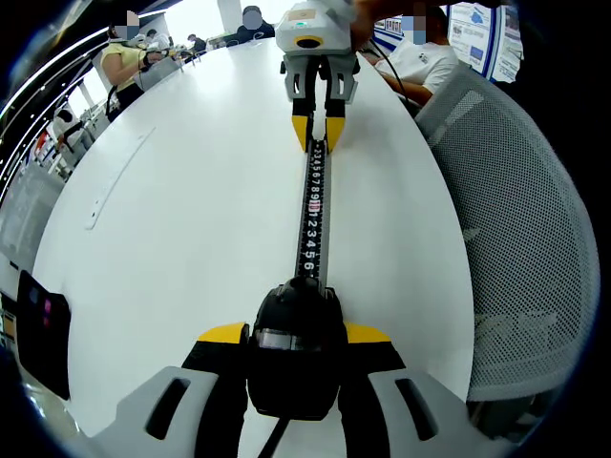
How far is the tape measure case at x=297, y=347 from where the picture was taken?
Approximately 7 centimeters
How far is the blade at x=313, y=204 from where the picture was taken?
Approximately 20 centimeters
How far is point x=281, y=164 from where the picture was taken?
Approximately 24 centimeters
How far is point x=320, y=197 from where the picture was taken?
Approximately 20 centimeters
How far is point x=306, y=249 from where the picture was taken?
Approximately 18 centimeters
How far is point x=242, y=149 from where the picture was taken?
Approximately 26 centimeters
